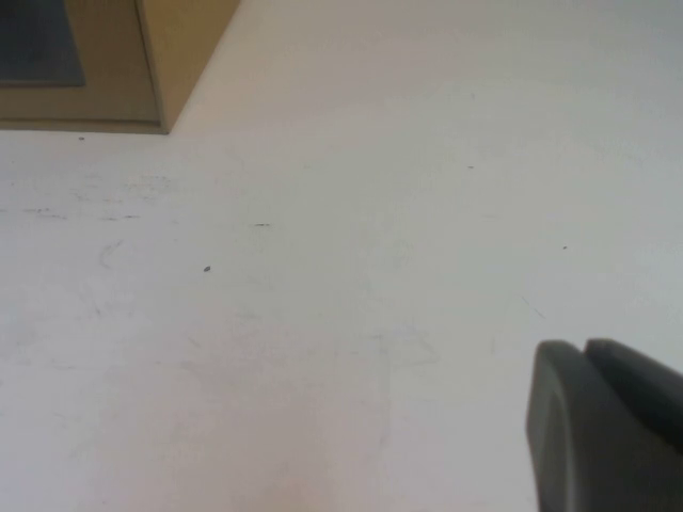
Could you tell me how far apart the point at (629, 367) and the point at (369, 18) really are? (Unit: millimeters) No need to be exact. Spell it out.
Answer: Five hundred seventy-four millimetres.
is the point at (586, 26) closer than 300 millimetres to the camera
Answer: No.
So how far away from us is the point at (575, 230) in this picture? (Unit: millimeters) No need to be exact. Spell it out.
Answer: Three hundred fifty-one millimetres.
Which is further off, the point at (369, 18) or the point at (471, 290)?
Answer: The point at (369, 18).
